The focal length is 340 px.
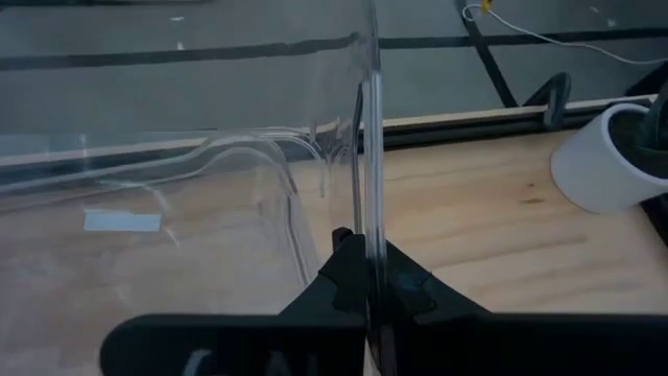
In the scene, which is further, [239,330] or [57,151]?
[57,151]

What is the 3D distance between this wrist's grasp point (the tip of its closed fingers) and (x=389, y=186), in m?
0.232

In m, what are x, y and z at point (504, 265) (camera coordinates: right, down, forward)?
(0.161, 0.072, 0.323)

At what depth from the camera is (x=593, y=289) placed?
327 mm

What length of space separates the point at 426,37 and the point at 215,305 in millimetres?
1553

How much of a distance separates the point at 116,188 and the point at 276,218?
0.466 feet

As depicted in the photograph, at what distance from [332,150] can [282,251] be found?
118 mm

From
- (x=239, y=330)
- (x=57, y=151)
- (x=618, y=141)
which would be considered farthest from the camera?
(x=618, y=141)

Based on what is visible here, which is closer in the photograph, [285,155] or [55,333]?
[55,333]

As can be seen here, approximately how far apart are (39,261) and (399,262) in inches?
12.22

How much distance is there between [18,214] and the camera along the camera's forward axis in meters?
0.274

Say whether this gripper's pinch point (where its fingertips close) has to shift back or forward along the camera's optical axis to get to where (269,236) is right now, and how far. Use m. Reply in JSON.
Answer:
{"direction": "forward", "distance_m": 0.191}

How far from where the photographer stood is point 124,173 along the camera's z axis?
0.299 m

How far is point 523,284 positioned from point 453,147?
15.3 centimetres

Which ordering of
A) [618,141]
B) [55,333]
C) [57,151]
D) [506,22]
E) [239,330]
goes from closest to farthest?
[239,330] → [55,333] → [57,151] → [618,141] → [506,22]

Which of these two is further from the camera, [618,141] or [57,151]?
[618,141]

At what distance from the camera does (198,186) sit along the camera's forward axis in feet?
1.011

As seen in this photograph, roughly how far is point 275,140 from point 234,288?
14.7cm

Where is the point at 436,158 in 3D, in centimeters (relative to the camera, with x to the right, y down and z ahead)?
(10.7, -3.5, 36.0)

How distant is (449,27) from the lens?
1559 mm

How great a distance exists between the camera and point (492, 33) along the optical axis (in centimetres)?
159.2

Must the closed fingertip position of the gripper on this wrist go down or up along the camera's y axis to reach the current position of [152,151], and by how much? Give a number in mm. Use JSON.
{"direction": "up", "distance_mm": 55}

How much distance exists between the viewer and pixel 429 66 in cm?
144.1

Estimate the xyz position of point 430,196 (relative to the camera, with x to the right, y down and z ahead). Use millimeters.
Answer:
(94, 6, 340)

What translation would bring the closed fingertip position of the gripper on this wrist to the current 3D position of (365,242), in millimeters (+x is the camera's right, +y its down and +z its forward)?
(-2, -5, -15)

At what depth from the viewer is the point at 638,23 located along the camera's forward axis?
178.5 cm

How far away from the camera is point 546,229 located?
34.8 cm
